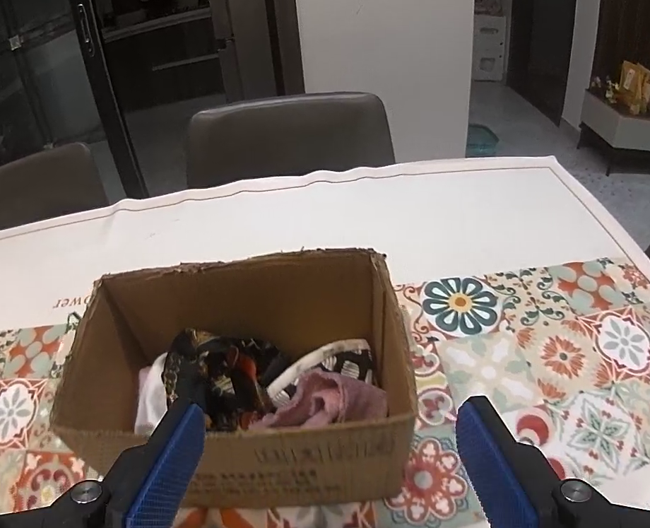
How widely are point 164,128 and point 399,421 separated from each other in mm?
3190

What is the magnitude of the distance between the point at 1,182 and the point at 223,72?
1.10m

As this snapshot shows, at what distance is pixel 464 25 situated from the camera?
4.271 feet

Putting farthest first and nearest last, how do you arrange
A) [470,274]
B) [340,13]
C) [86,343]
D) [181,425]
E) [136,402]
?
1. [340,13]
2. [470,274]
3. [136,402]
4. [86,343]
5. [181,425]

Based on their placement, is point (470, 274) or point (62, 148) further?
point (62, 148)

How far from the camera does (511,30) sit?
3078 mm

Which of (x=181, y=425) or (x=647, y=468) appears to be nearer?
(x=181, y=425)

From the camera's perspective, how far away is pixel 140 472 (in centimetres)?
8.1

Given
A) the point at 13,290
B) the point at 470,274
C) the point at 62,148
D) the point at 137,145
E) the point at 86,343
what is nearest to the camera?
the point at 86,343

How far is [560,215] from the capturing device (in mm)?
614

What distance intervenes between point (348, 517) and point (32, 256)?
0.68 metres

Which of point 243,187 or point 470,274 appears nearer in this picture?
point 470,274

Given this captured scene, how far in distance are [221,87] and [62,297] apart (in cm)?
316.0

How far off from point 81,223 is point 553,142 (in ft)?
8.84

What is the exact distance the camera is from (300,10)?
1.25 meters

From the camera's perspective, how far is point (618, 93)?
1.96m

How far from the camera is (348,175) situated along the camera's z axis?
2.403ft

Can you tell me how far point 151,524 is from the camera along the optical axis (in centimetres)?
7.6

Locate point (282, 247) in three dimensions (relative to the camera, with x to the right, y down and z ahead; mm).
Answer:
(-59, -22, 599)

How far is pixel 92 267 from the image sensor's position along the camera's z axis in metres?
0.61

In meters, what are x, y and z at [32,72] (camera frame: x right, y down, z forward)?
(-1.187, -0.798, 1.355)

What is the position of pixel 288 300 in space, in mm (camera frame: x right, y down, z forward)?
(-30, 31, 364)

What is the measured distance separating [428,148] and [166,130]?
6.813 ft
